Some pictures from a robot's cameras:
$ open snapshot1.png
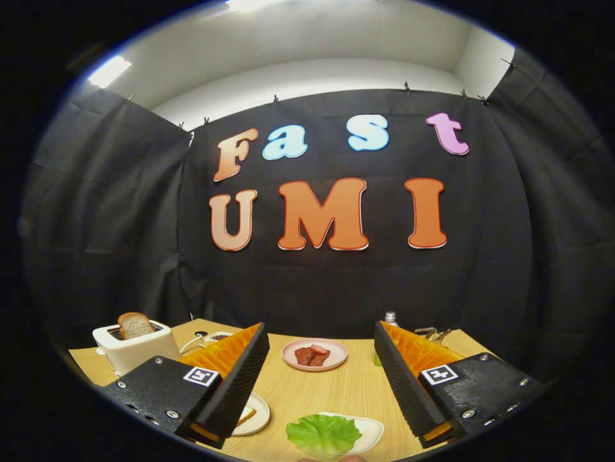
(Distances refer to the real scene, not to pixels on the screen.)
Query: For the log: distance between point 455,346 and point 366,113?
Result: 1.128 m
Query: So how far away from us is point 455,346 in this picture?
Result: 0.419 m
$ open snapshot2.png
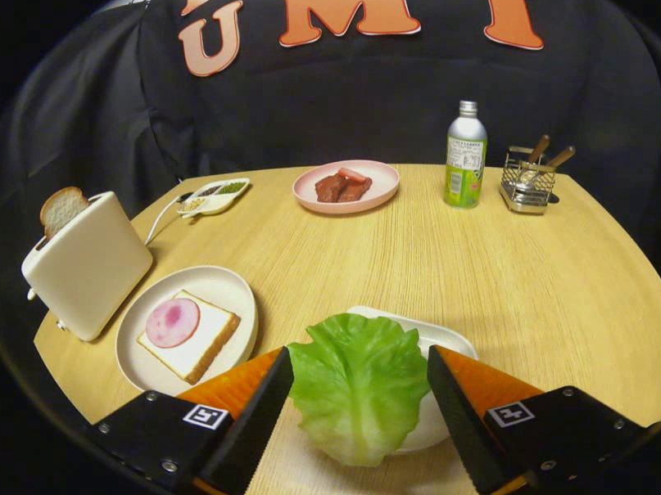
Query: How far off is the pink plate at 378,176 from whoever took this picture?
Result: 0.507 m
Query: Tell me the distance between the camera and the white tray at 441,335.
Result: 0.209 m
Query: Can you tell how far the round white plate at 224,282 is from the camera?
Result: 0.317 m
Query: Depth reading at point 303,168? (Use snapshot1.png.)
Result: 0.885 m
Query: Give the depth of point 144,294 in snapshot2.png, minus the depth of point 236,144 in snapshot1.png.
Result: -0.783 m
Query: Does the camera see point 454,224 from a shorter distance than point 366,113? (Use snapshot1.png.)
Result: Yep
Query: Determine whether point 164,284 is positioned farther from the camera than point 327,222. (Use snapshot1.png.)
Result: Yep
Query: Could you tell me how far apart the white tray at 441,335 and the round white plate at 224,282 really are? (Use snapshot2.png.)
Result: 0.257 m
